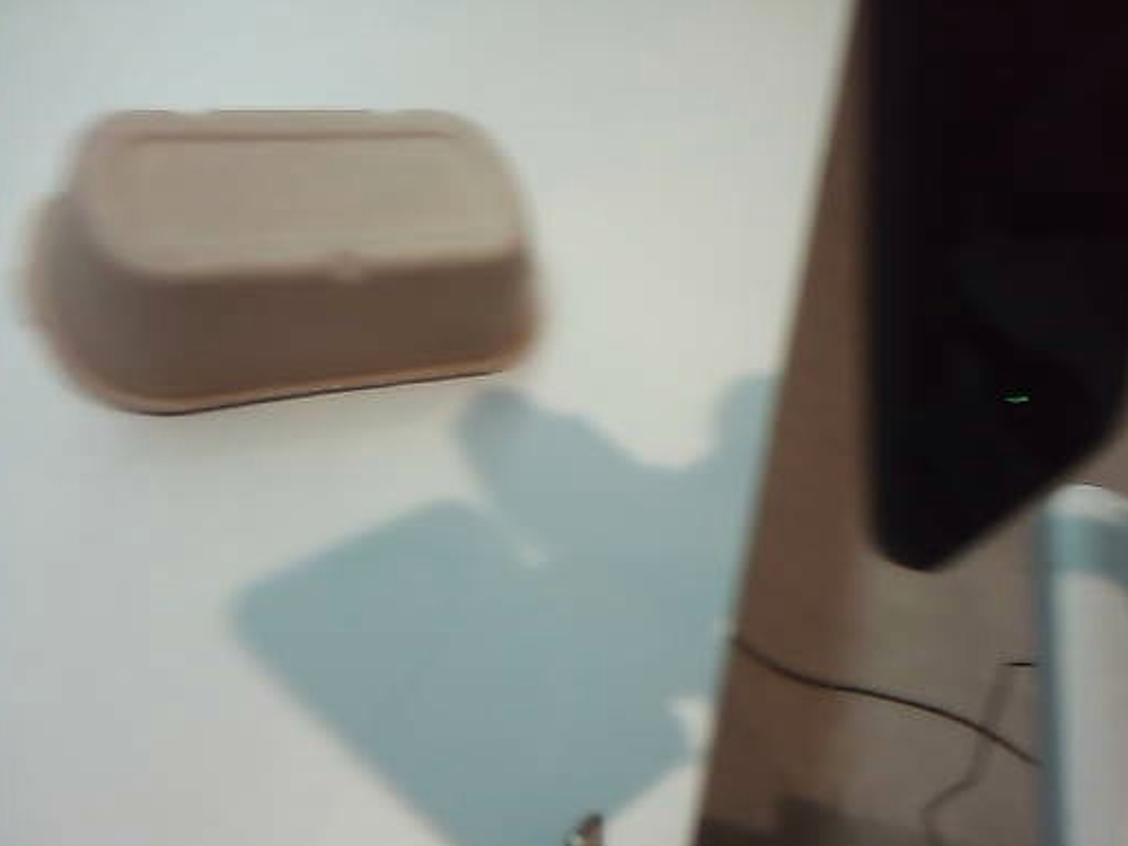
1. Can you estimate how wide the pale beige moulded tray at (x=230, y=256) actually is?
4.2 in
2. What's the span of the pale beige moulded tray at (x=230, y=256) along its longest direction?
7.1 in
